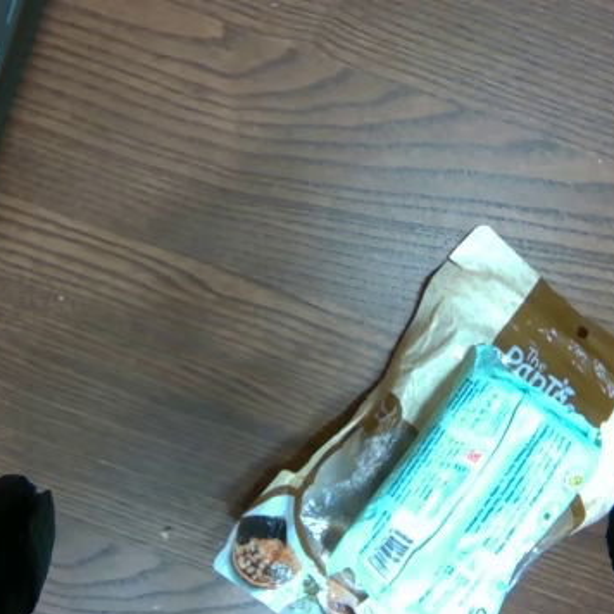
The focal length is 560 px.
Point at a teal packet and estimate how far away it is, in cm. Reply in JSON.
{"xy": [475, 494], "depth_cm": 25.2}
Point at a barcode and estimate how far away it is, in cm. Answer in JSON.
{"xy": [390, 552], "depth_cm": 25.5}
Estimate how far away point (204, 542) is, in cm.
30.7
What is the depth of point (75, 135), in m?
0.292
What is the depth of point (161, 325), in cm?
29.9
